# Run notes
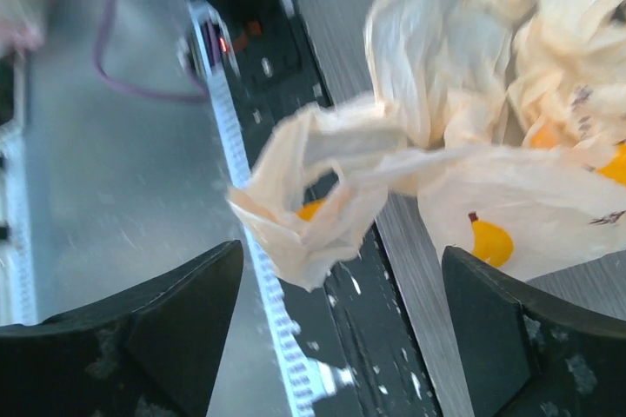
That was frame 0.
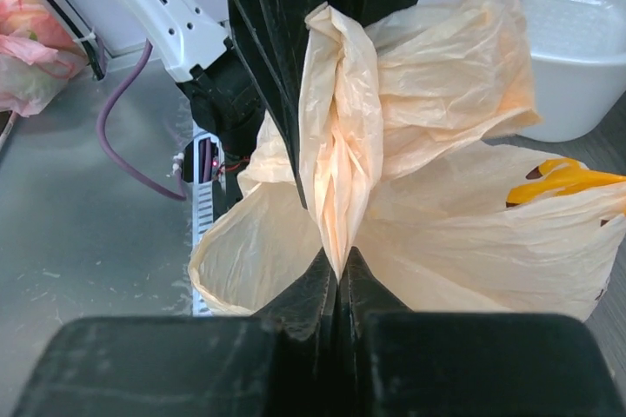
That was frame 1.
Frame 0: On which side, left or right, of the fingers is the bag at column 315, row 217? Left
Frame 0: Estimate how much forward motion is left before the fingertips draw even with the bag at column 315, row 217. About 20 millimetres
